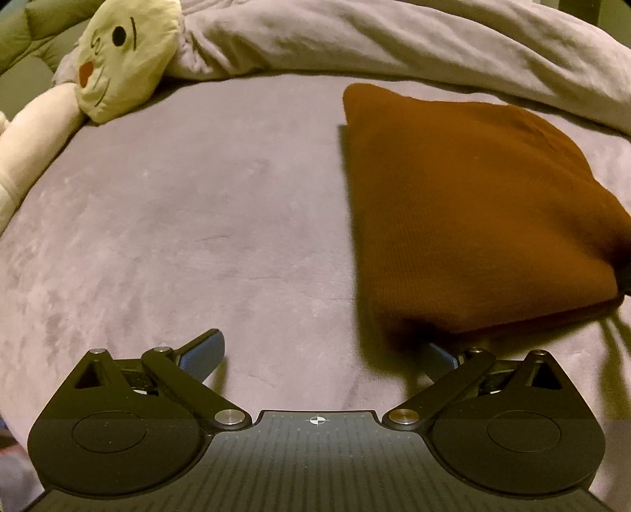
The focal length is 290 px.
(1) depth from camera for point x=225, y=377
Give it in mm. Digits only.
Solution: 159
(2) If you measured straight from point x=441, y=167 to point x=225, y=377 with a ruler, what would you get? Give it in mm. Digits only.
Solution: 179
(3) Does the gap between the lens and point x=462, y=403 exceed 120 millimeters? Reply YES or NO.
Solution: NO
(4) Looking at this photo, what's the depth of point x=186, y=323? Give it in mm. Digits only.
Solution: 181
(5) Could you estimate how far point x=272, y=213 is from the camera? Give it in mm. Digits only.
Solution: 231
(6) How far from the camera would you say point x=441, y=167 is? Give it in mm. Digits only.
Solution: 158
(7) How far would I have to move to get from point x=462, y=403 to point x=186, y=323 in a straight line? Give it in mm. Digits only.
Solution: 173
